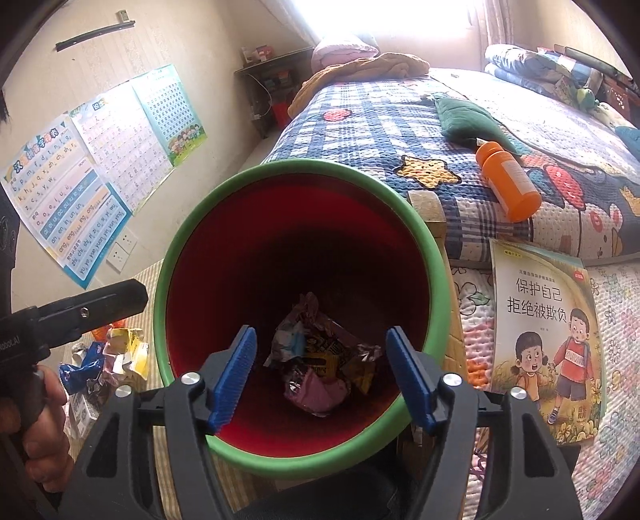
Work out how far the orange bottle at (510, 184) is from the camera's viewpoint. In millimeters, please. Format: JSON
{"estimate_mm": 229}
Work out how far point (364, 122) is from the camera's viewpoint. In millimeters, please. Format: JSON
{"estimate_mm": 483}
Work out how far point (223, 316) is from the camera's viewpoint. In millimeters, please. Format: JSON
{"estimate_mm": 273}
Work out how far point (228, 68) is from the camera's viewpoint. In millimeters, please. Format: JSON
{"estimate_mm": 1416}
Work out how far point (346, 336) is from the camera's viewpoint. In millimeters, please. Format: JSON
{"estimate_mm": 338}
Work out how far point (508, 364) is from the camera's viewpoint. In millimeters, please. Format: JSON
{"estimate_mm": 189}
